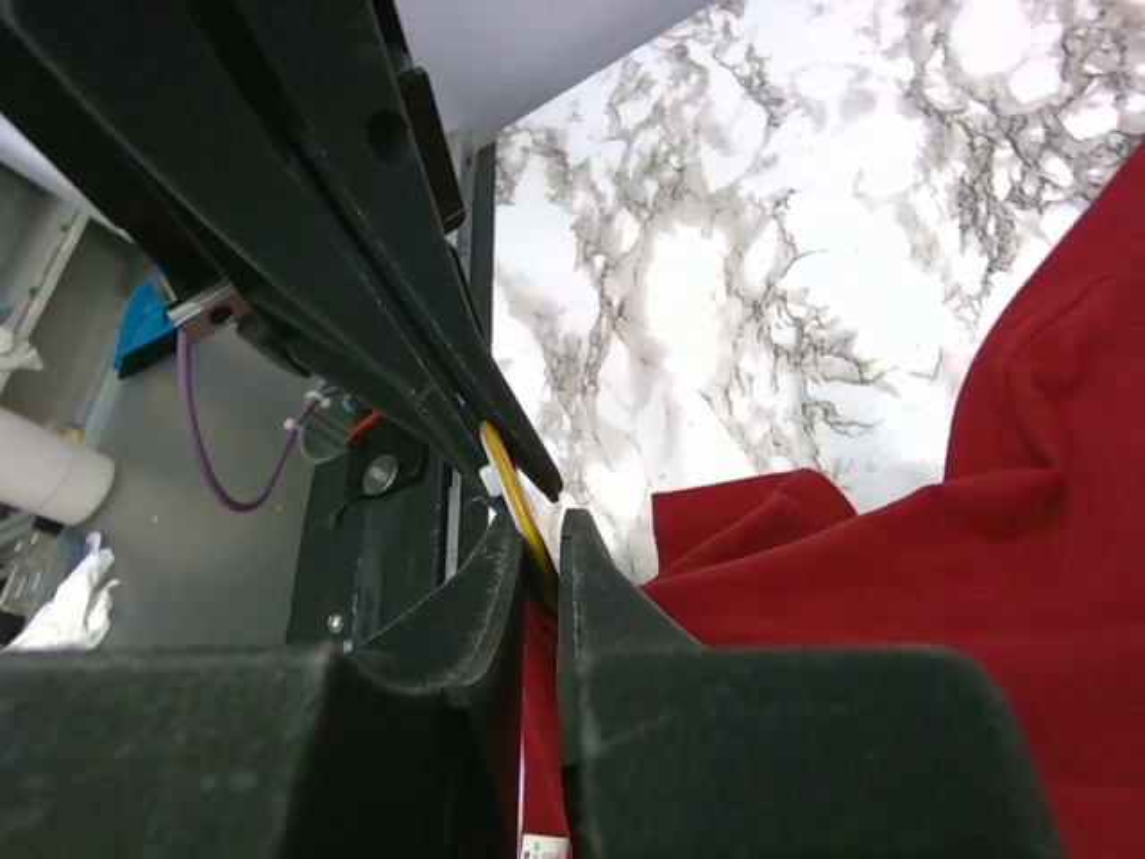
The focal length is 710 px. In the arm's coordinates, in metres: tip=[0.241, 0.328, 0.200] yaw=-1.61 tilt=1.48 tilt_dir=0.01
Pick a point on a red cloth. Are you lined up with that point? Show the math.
Red cloth: at (1011, 562)
Where the gripper would land if it went straight down: (548, 526)
Offset right in the picture ≈ 0.097 m
Offset up in the picture ≈ 0.039 m, after correcting for the viewing angle (in raw pixels, the point is below the landing spot)
Picture right, in the arm's axes = (cos(yaw), sin(yaw)) = (cos(-1.61), sin(-1.61)) = (-0.039, -0.999)
Picture up, in the arm's axes = (-sin(yaw), cos(yaw)) = (0.999, -0.039)
Move = offset right × picture right + offset up × picture up = 0.097 × (-0.039, -0.999) + 0.039 × (0.999, -0.039) = (0.035, -0.098) m
Target = tip + move = (0.241, 0.328) + (0.035, -0.098) = (0.276, 0.230) m
Length of the move = √(0.035² + (-0.098)²) = 0.104 m
Lined up (within 0.02 m)? 0.104 ≥ 0.02, so no
